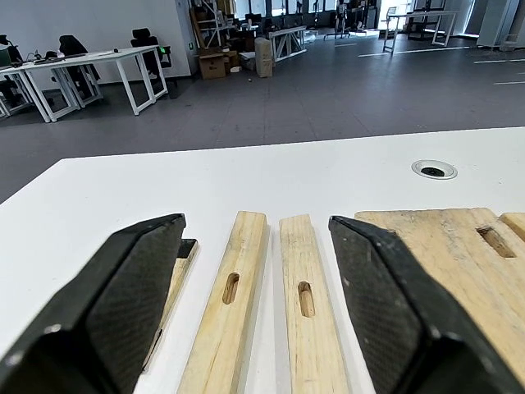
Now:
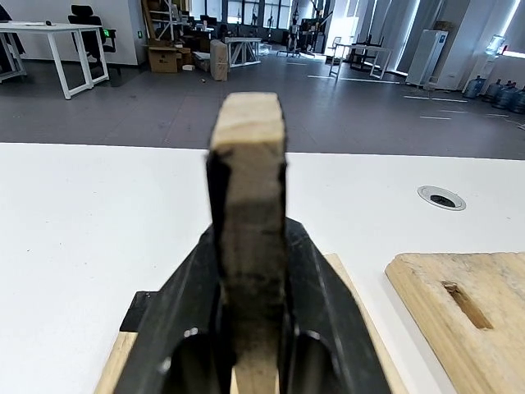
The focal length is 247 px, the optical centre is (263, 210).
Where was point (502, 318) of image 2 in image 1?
[422, 251]
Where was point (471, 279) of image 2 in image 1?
[410, 227]
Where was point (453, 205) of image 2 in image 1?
[442, 175]
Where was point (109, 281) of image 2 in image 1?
hidden
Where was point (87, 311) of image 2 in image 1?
hidden
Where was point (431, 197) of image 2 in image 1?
[423, 169]
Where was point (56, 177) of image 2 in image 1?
[132, 177]
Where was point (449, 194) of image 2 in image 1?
[443, 165]
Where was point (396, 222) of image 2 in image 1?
[379, 193]
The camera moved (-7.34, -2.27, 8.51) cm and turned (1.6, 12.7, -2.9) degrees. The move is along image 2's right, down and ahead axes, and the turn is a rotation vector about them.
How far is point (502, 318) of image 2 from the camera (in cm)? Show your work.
Same point in image 1: (422, 251)
Lens distortion: small
Without the rotation = (422, 251) rotated by (-1.6, -12.7, 2.9) degrees = (352, 259)
Disparity in x = 352 − 502 = -150 px
Pixels from centre = 352 − 263 = 89 px
Depth = (focal length × move right − pixels from centre × move ahead) / disparity = (247 × (-7.34) − 89 × 8.51) / (-150) = (-1812.98 − 757.39) / (-150) = -2570.37 / (-150) = 17.1 cm
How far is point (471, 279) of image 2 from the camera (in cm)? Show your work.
Same point in image 1: (410, 227)
Lens distortion: small
Without the rotation = (410, 227) rotated by (-1.6, -12.7, 2.9) degrees = (343, 237)
Disparity in x = 343 − 471 = -128 px
Pixels from centre = 343 − 263 = 80 px
Depth = (focal length × move right − pixels from centre × move ahead) / disparity = (247 × (-7.34) − 80 × 8.51) / (-128) = (-1812.98 − 680.8) / (-128) = -2493.78 / (-128) = 19.5 cm
